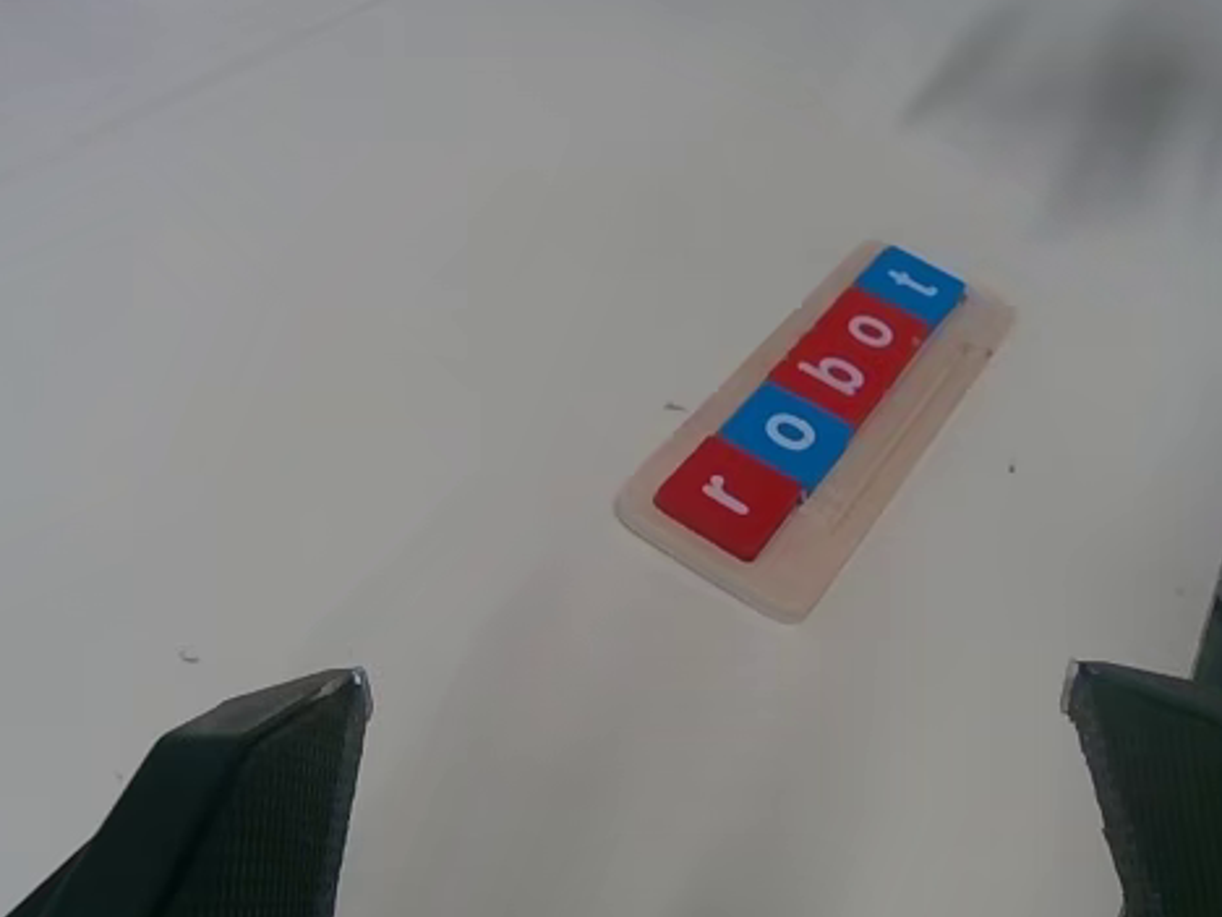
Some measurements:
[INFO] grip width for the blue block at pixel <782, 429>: 3.1 centimeters
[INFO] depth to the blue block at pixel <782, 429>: 29.1 centimeters
